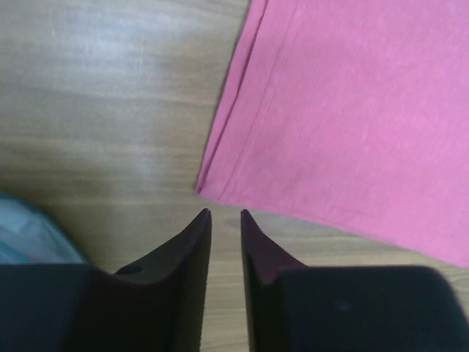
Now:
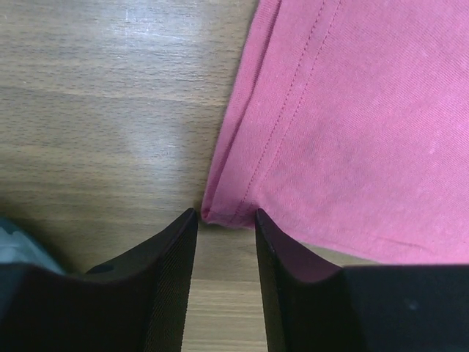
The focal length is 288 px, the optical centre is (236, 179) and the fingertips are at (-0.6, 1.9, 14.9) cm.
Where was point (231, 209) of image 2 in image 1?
[219, 188]
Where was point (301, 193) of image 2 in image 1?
[274, 174]
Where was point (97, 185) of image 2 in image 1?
[109, 171]
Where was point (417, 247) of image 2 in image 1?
[360, 213]
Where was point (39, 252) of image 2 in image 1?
[58, 231]
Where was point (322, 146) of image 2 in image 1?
[288, 136]
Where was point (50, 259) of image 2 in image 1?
[66, 237]
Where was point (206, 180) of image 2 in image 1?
[200, 165]
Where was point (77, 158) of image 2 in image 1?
[92, 148]
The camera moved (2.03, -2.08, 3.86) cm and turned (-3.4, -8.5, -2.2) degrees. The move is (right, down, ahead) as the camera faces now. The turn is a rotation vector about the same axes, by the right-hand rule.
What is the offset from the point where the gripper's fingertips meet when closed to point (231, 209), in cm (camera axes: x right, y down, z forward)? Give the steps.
In image 1: (219, 188)
Lens distortion: small
Corrected for the turn = (219, 188) rotated by (3.4, 8.5, 2.2) degrees = (262, 171)
Parallax in y = 171 - 209 = -38 px
Pixels from centre = 171 - 179 = -8 px
Depth = (focal length * move down - pixels from centre * move ahead) / parallax = (288 * (-2.08) - (-8) * 3.86) / (-38) = (-599.04 - (-30.88)) / (-38) = -568.16 / (-38) = 15.0 cm
Right of the camera = (x - centre x) * depth / focal length = (231 - 236) * 15.0 / 288 = -0.3 cm
Down from the camera = (y - centre y) * depth / focal length = (209 - 179) * 15.0 / 288 = 1.6 cm
From the fingertips = (right, down, depth) - fingertips = (-0.3, 1.6, 15.0) - (-0.6, 1.9, 14.9) = (0.3, -0.3, 0.1) cm
Would closing now pinch that exact spot? yes
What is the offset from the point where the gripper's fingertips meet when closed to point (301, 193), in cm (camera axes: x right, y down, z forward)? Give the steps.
In image 1: (274, 174)
Lens distortion: small
Corrected for the turn = (274, 174) rotated by (3.4, 8.5, 2.2) degrees = (319, 159)
Parallax in y = 159 - 193 = -34 px
Pixels from centre = 159 - 179 = -20 px
Depth = (focal length * move down - pixels from centre * move ahead) / parallax = (288 * (-2.08) - (-20) * 3.86) / (-34) = (-599.04 - (-77.2)) / (-34) = -521.84 / (-34) = 15.3 cm
Right of the camera = (x - centre x) * depth / focal length = (301 - 236) * 15.3 / 288 = 3.5 cm
Down from the camera = (y - centre y) * depth / focal length = (193 - 179) * 15.3 / 288 = 0.7 cm
From the fingertips = (right, down, depth) - fingertips = (3.5, 0.7, 15.3) - (-0.6, 1.9, 14.9) = (4.1, -1.2, 0.4) cm
Would closing now pinch that exact spot? maybe
